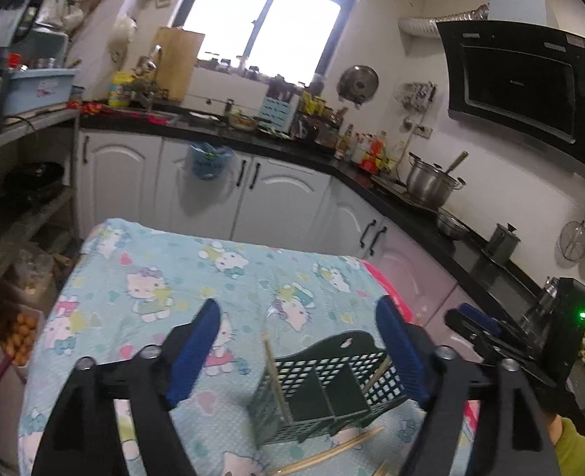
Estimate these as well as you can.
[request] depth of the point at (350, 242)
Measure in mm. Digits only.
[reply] 1043
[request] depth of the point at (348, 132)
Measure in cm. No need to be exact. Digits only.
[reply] 156
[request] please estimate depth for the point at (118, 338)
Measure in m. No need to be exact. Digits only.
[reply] 0.28
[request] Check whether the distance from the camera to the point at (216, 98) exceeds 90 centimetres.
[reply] Yes
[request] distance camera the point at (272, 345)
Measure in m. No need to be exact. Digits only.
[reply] 0.38
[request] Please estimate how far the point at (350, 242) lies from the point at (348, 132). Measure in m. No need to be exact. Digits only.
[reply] 0.91
